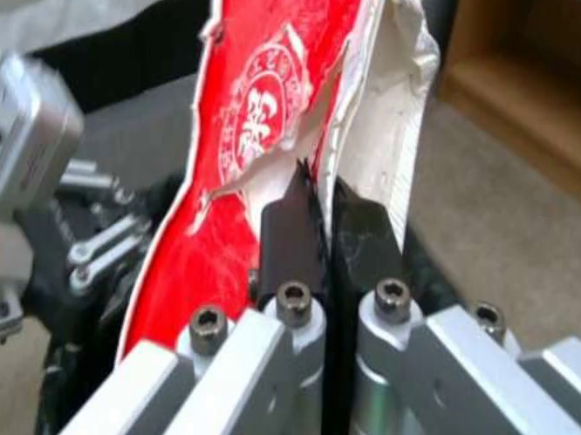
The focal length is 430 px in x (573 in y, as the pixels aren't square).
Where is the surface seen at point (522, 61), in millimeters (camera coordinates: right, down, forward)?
(569, -289, 1046)

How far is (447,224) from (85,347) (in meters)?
0.706

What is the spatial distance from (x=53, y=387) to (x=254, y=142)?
171mm

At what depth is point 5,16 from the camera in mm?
459

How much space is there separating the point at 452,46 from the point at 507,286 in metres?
0.455

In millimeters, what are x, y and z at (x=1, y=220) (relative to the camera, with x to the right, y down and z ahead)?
(-146, 1, 209)

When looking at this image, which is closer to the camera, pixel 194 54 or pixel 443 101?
pixel 194 54

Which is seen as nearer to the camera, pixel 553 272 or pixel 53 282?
pixel 53 282

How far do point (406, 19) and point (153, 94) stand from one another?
1.991 ft

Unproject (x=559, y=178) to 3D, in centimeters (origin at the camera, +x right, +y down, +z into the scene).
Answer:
(54.5, -6.0, 87.1)

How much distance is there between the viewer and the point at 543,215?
2.734ft

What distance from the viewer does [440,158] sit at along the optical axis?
92.3 cm

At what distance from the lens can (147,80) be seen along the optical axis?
670mm

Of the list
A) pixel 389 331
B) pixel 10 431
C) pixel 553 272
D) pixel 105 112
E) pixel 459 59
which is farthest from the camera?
pixel 459 59

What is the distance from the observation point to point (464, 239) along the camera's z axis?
789mm

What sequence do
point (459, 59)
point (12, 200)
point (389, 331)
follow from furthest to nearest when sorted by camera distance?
1. point (459, 59)
2. point (12, 200)
3. point (389, 331)

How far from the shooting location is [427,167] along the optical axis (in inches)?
35.54

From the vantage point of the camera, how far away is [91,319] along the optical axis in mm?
231

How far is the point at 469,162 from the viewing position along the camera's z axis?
0.919 metres

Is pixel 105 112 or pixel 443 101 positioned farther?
pixel 443 101

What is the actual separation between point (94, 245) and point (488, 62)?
3.396 feet

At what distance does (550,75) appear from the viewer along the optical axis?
1.012m

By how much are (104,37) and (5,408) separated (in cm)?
40.6
